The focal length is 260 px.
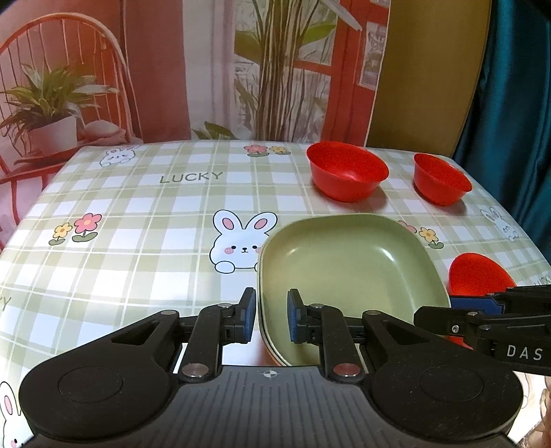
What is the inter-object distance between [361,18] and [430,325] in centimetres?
48.1

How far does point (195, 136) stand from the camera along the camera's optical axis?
0.48 m

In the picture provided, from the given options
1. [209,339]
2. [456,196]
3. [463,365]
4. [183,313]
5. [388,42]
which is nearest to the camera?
[463,365]

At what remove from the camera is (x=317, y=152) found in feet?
1.11

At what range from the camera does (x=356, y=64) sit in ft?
1.27

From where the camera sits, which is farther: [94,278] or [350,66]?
[350,66]

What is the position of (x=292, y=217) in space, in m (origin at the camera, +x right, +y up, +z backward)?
(0.024, 0.013, -0.284)

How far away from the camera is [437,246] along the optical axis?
0.26 meters

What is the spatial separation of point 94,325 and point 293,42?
18.95 inches

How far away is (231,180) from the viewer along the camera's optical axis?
1.094 feet

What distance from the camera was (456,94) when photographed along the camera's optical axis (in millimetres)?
419

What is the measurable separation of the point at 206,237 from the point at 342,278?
0.449 ft

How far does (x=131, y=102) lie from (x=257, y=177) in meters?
0.30

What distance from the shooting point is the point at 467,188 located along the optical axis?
30.6 cm

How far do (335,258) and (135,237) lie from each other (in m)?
0.20

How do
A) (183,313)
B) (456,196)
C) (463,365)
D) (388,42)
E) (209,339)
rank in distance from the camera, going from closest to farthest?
(463,365), (209,339), (183,313), (456,196), (388,42)

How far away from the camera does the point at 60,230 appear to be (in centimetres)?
23.5

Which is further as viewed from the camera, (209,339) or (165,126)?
(165,126)

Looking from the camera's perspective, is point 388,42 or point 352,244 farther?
point 388,42

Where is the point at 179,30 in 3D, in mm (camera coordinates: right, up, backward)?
(-152, 329, -307)

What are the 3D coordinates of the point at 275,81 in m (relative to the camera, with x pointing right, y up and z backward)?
(0.008, 0.269, -0.411)

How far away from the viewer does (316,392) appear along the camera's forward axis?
5.1 cm
